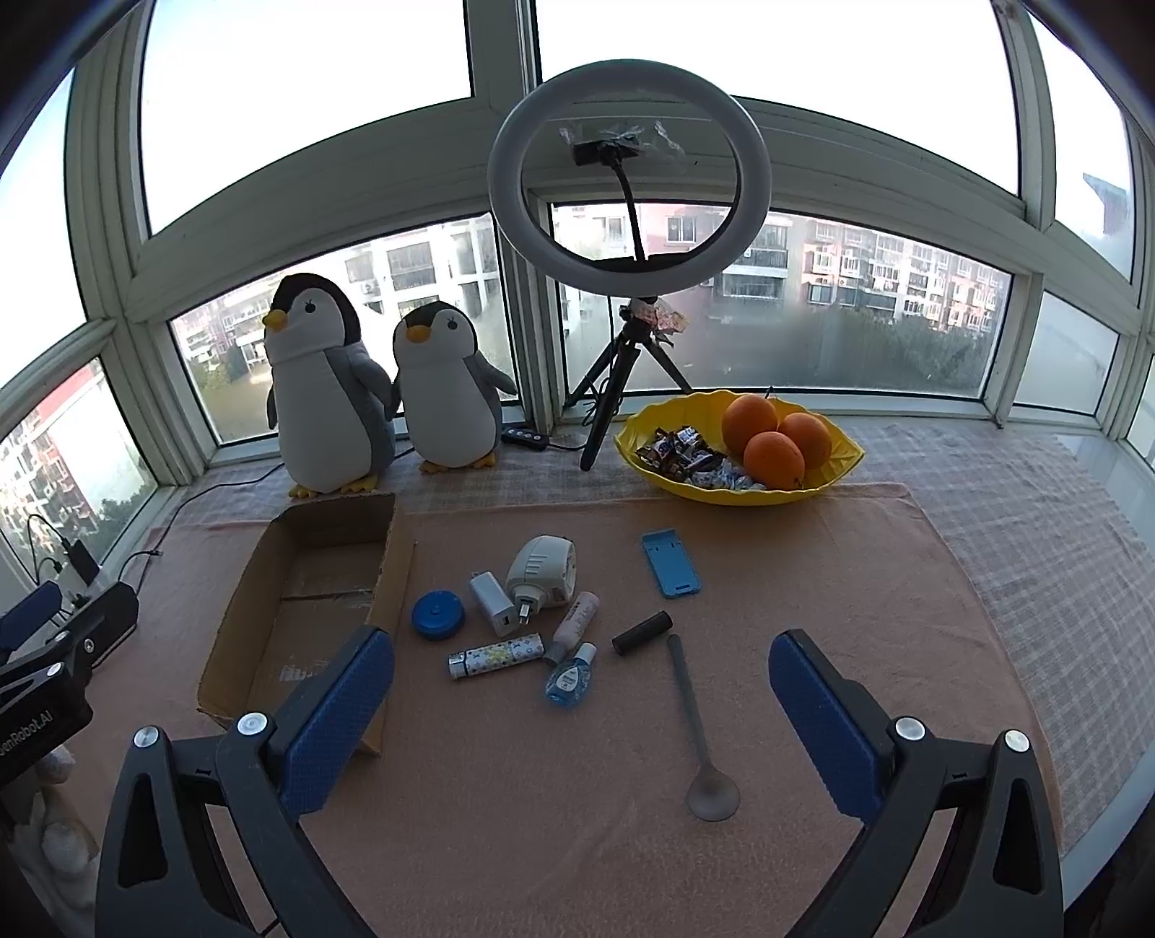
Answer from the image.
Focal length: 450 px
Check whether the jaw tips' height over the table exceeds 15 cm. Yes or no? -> Yes.
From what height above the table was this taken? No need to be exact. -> 33 cm.
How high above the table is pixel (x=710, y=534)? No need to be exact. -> 0 cm.
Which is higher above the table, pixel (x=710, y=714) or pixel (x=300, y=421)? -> Pixel (x=300, y=421).
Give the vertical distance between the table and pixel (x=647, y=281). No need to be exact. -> 23 cm.
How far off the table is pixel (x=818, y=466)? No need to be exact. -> 3 cm.
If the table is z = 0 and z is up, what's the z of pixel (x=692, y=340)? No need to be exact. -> 11 cm.
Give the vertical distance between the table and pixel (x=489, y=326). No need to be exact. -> 15 cm.
